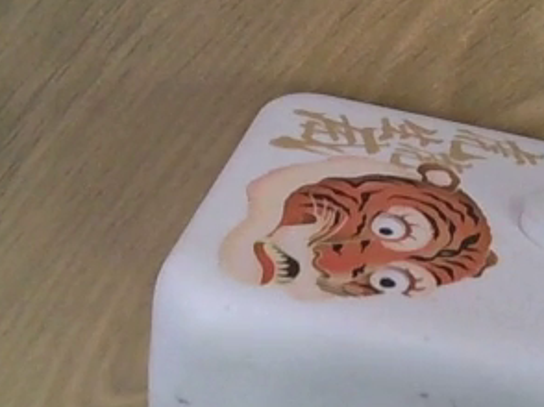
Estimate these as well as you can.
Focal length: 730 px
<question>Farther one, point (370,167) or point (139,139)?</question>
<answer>Point (139,139).</answer>
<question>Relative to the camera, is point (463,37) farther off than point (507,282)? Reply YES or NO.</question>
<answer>YES.</answer>
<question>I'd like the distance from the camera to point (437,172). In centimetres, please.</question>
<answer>Approximately 9.2 cm.</answer>
